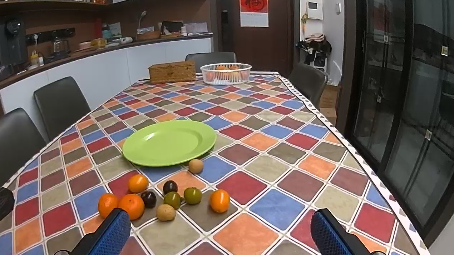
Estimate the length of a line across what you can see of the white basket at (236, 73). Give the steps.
Physical size ≈ 22.7 cm
Edge pixels: (202, 73), (249, 73)
Apparent size = 249 − 202 = 47 px
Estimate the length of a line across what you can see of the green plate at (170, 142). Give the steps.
Physical size ≈ 21.1 cm
Edge pixels: (122, 153), (215, 133)
Apparent size = √((215 − 122)² + (153 − 133)²) = 95 px
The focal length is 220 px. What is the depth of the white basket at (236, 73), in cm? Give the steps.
Depth = focal length × physical size / apparent size = 220 × 22.7 / 47 = 106.3 cm
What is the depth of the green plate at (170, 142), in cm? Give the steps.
Depth = focal length × physical size / apparent size = 220 × 21.1 / 95 = 48.9 cm
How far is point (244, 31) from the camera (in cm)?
226.8
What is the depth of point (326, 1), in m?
1.773
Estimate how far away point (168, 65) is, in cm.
108.0
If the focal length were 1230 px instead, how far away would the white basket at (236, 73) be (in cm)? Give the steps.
Depth = focal length × physical size / apparent size = 1230 × 22.7 / 47 = 594.1 cm
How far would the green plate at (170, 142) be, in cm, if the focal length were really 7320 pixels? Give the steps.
Depth = focal length × physical size / apparent size = 7320 × 21.1 / 95 = 1625.8 cm
